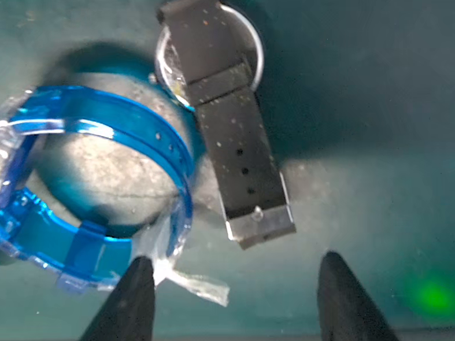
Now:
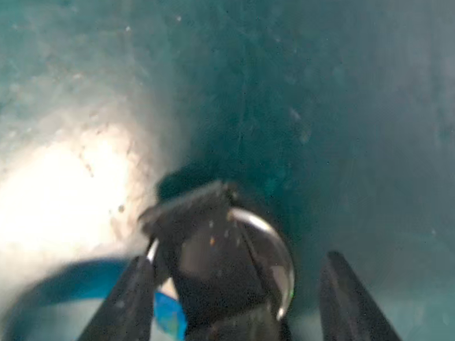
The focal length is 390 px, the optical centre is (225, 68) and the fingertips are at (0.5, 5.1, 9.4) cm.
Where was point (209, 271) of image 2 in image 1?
[203, 43]
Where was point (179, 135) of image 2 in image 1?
out of view
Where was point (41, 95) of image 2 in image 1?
out of view
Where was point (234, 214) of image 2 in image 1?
[221, 6]
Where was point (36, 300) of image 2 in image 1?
[72, 66]
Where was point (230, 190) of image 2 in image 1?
out of view
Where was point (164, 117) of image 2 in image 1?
out of view
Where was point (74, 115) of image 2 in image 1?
out of view
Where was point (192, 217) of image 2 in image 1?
[192, 5]
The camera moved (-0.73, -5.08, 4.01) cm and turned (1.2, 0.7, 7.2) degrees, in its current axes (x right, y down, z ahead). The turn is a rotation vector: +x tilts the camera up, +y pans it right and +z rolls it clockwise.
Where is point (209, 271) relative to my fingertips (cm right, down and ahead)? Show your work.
Match in image 1: (203, 43)
Lens distortion: small
With the camera's turn undone = (203, 43) rotated by (-1.2, -0.7, -7.2) degrees = (196, 54)
Disparity in y = 54 - 271 = -217 px
Pixels from centre = 54 - 68 = -14 px
Depth = (focal length × move down - pixels from centre × move ahead) / disparity = (390 × (-5.08) - (-14) × 4.01) / (-217) = (-1981.2 - (-56.14)) / (-217) = -1925.06 / (-217) = 8.9 cm
Right of the camera ≈ -0.4 cm
Down from the camera ≈ 4.3 cm
From the fingertips = (right, down, depth) - fingertips = (-0.4, 4.3, 8.9) - (0.5, 5.1, 9.4) = (-0.9, -0.8, -0.5) cm
Between the fingers? yes
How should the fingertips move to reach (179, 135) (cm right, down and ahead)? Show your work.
Match in image 1: out of view, so can't triangulate
Depth by eye ≈ 10.2 cm
Right of the camera ≈ -1.2 cm
Down from the camera ≈ 1.6 cm
From the fingertips = (right, down, depth) - fingertips = (-1.2, 1.6, 10.2) - (0.5, 5.1, 9.4) = (-1.7, -3.5, 0.8) cm
Between the fingers? no
